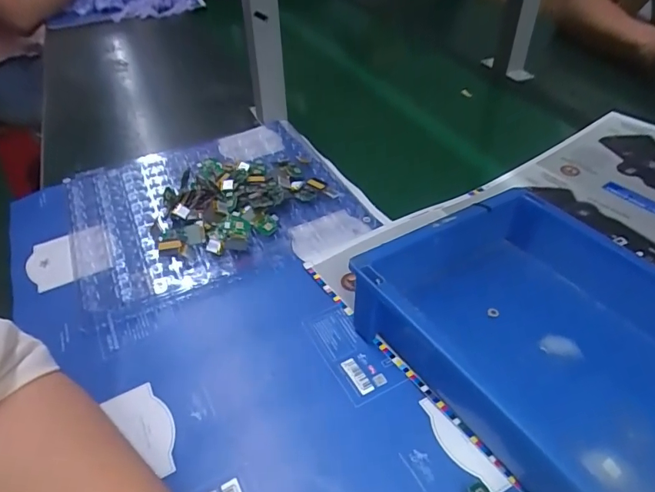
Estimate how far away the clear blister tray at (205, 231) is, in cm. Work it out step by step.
Edges: (72, 269), (348, 187)
Physical size ≈ 32.2 cm
Apparent size = √((348 − 72)² + (269 − 187)²) = 288 px
Focal length ≈ 460 px
Distance = focal length × physical size ÷ apparent size = 460 × 32.2 ÷ 288 = 51.4 cm
